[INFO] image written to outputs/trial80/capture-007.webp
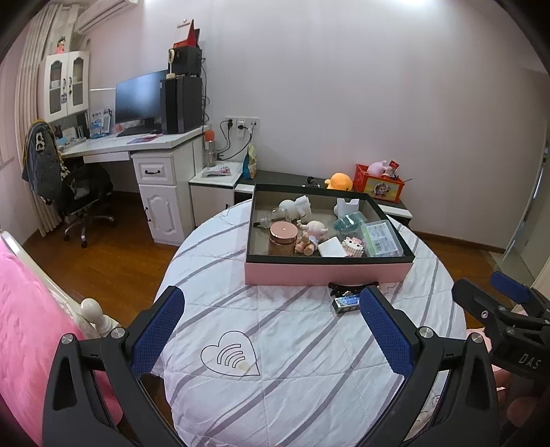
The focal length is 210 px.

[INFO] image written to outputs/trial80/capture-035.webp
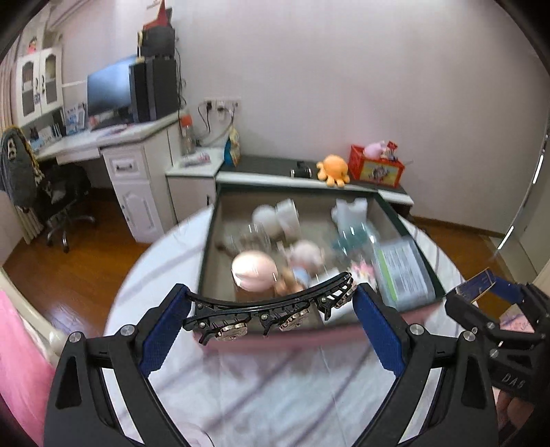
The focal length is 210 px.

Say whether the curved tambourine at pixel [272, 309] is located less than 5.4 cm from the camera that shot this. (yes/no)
No
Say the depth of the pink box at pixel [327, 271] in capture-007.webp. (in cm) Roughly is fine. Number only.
30
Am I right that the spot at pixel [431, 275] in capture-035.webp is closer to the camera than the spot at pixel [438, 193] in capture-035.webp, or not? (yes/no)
Yes
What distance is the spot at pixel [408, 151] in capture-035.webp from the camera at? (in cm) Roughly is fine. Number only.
123
